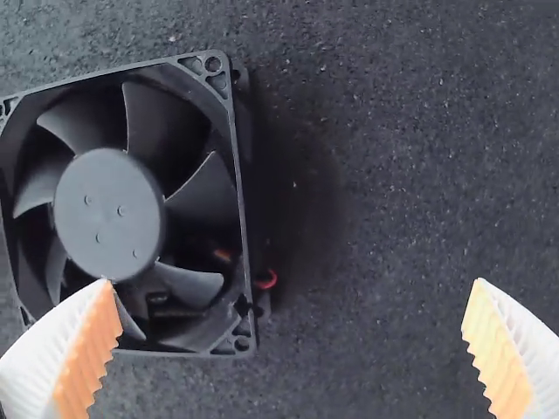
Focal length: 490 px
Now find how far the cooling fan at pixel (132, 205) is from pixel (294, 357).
Best guess: 8.6 cm.

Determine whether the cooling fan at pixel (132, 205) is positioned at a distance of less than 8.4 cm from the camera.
No.

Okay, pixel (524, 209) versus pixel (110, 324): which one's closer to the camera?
Pixel (110, 324) sits closer.

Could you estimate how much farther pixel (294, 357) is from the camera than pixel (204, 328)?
Approximately 3.0 cm.

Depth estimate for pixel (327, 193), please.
That's 16.6 cm.

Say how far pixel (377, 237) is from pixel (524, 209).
About 5.8 cm.

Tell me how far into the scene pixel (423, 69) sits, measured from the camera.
About 15.4 cm from the camera.

